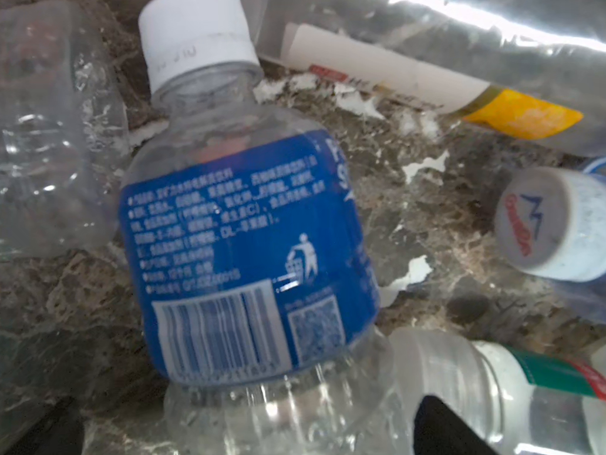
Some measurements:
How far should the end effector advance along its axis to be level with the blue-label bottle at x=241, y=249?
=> 0.007 metres
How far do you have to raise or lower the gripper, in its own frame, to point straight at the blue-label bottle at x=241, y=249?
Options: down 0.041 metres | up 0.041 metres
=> up 0.041 metres
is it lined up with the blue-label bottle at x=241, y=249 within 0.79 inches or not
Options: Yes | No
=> No
